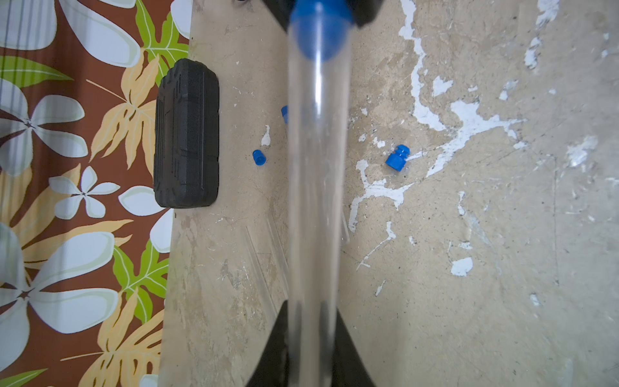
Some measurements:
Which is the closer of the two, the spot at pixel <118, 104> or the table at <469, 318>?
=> table at <469, 318>
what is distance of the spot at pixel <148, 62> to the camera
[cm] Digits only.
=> 48.8
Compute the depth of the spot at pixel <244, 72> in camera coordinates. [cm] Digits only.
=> 37.4
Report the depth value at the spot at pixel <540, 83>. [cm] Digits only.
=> 15.0
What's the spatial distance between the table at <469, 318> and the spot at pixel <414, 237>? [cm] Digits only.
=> 6.7
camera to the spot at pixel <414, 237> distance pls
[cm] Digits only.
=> 19.4
